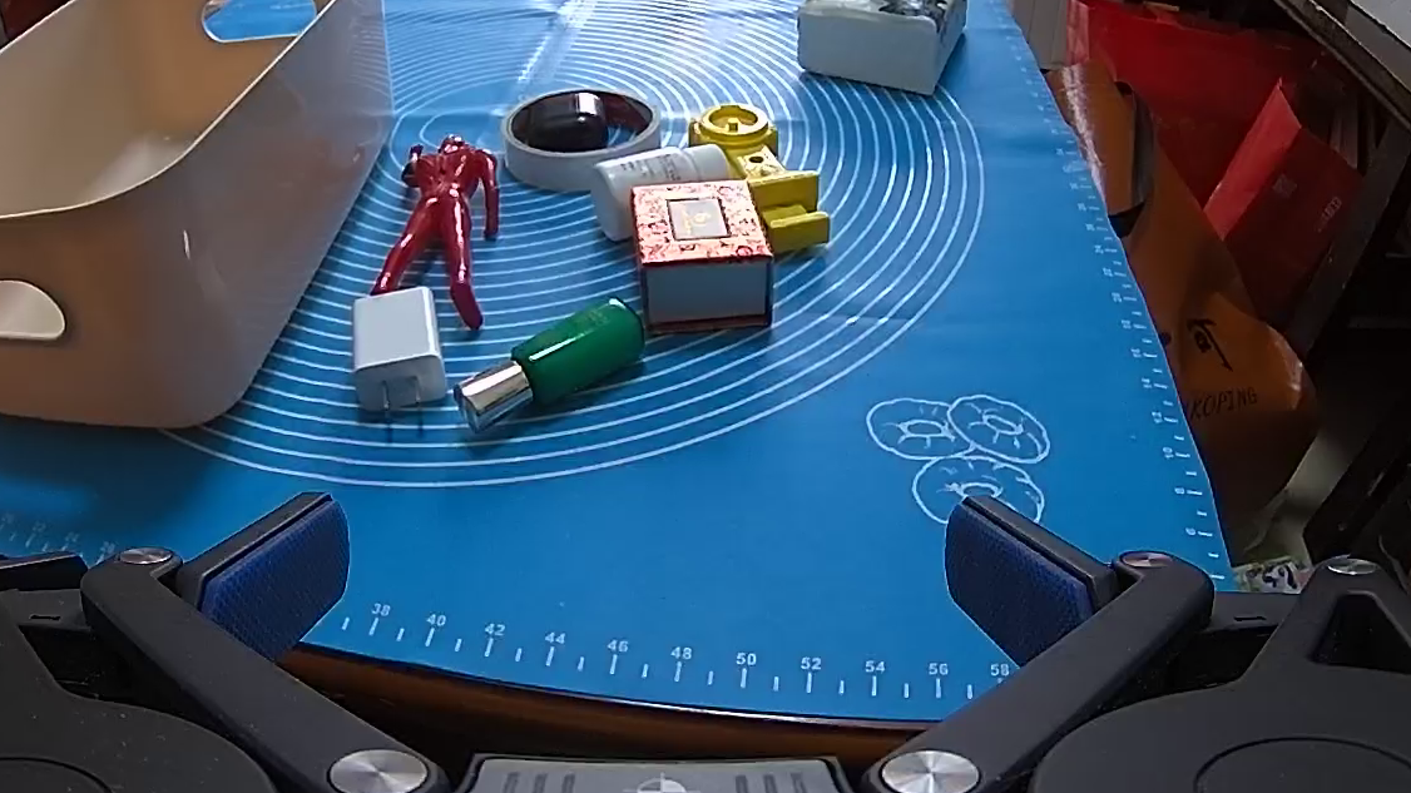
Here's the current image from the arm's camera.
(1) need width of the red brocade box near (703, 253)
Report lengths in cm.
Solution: The red brocade box near (703, 253): about 5.4 cm.
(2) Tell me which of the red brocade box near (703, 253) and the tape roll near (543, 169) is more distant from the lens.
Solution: The tape roll is farther.
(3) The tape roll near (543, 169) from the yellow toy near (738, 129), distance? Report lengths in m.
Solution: I get 0.103 m.
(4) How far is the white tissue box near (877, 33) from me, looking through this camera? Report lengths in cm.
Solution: Somewhere near 54.7 cm.
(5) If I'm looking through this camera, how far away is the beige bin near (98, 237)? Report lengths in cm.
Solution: It's 27.0 cm away.
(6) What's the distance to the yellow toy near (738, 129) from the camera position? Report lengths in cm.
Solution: 48.1 cm from the camera.
